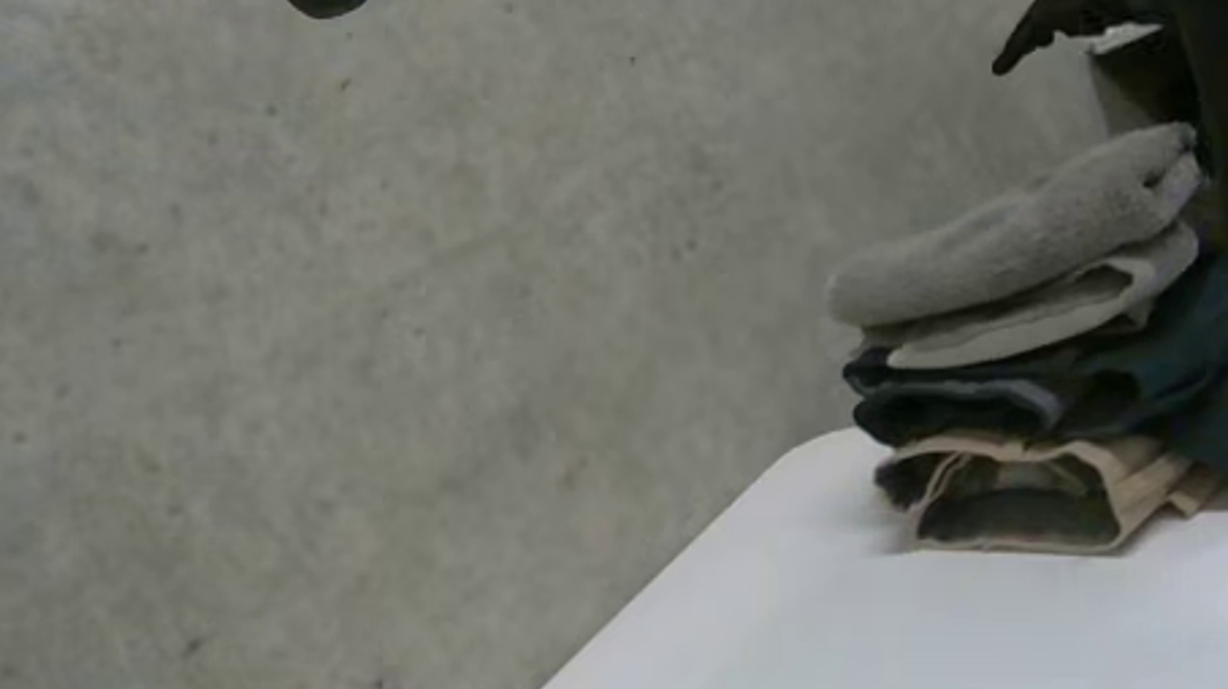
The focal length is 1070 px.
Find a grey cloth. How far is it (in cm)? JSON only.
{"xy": [1126, 188], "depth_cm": 53.8}
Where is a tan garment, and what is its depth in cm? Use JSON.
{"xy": [977, 492], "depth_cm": 62.6}
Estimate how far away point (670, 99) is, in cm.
100.8
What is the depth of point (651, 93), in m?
0.993
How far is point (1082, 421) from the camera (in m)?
0.544
